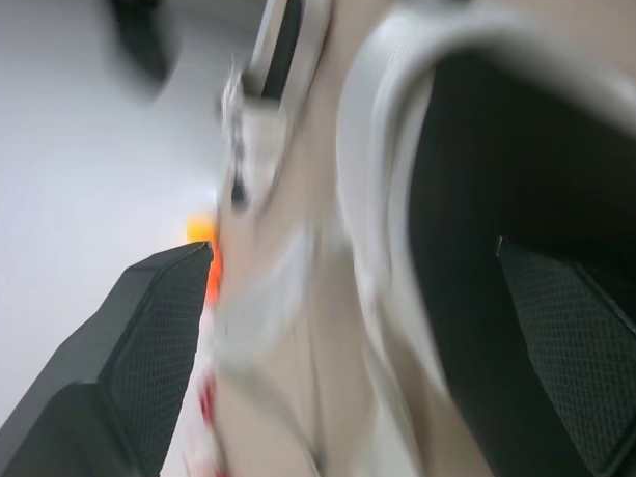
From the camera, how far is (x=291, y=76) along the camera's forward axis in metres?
0.38

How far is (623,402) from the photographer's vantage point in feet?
0.20

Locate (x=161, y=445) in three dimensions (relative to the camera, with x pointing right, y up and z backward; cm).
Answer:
(-2.7, -3.5, -7.0)

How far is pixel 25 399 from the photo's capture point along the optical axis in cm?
5.7

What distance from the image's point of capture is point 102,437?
5.8cm

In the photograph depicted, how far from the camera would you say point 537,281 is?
8.0 cm

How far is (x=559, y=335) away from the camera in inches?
2.90

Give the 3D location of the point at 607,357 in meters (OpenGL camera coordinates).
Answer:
(0.045, -0.018, -0.062)

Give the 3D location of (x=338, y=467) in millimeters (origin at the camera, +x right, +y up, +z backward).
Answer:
(13, -140, -248)

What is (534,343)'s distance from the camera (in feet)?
0.27

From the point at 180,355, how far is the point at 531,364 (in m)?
0.07

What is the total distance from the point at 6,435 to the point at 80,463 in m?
0.01

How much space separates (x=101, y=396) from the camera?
0.06 m

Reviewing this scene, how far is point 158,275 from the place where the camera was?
0.239ft

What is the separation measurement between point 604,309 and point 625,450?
0.02 m
